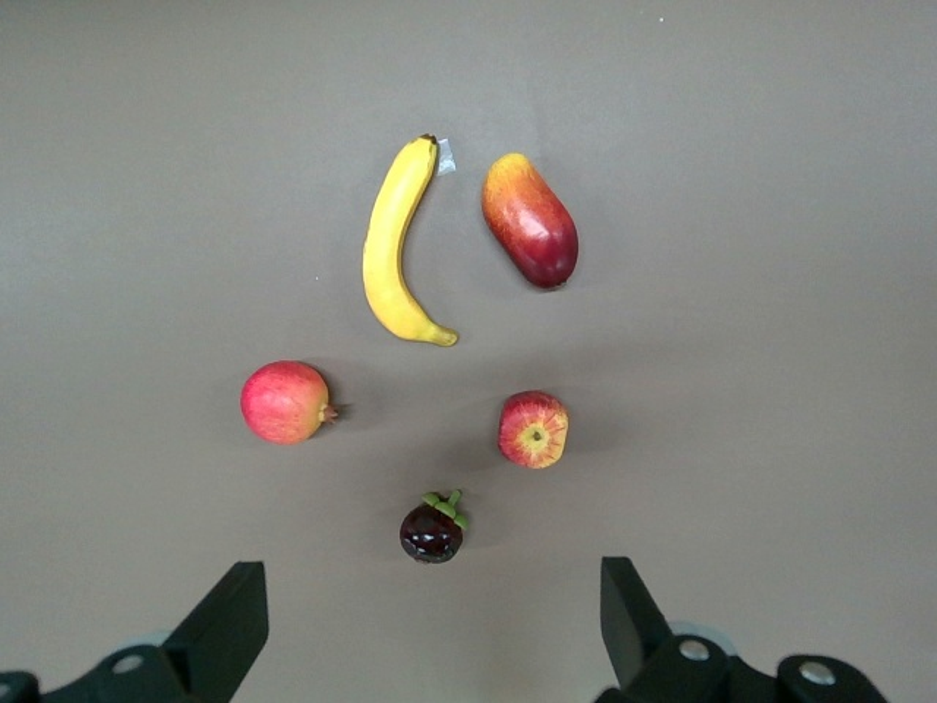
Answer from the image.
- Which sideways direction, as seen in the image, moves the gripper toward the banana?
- Left.
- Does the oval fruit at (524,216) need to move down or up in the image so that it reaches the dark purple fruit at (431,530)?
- Down.
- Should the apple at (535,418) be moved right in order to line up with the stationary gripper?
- No.
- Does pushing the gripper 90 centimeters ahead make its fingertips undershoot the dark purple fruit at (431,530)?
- No.
